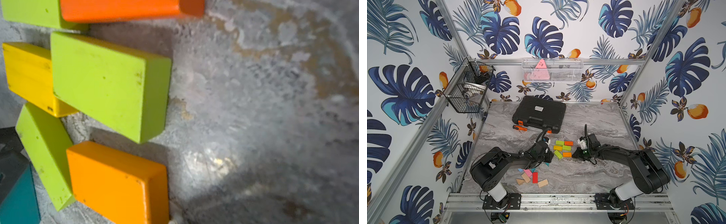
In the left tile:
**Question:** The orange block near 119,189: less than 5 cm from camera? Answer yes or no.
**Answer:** No

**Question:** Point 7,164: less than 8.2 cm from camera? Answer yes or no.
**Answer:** No

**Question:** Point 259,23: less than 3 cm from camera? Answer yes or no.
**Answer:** No

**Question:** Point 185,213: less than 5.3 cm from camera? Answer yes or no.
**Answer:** No

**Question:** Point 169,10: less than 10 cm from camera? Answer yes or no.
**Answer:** Yes

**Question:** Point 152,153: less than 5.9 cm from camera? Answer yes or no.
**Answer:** No

